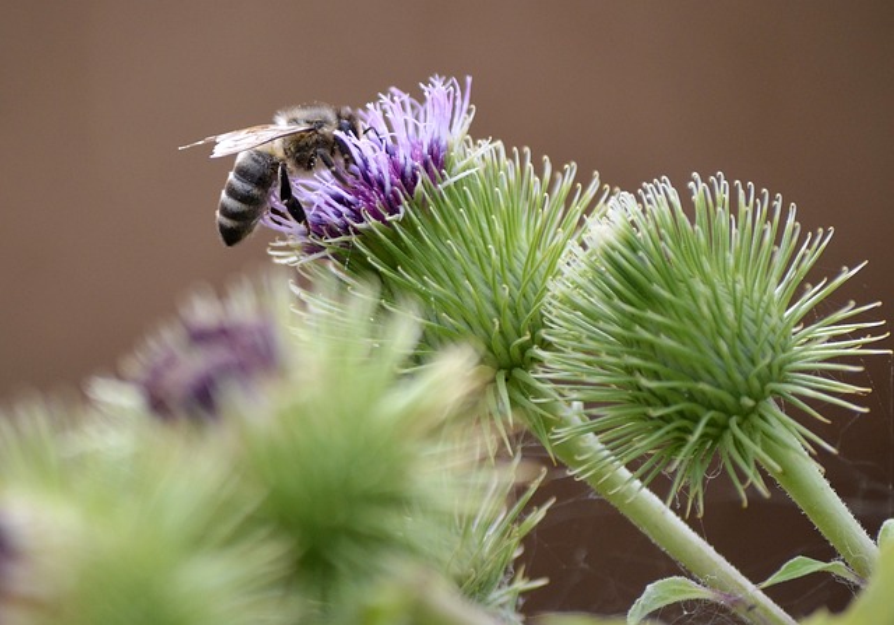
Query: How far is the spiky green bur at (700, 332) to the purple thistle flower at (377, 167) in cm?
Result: 2.9
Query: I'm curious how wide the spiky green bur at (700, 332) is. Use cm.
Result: 2.1
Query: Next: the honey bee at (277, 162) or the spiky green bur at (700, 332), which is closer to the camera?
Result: spiky green bur
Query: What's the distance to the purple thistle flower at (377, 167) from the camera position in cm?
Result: 13.4
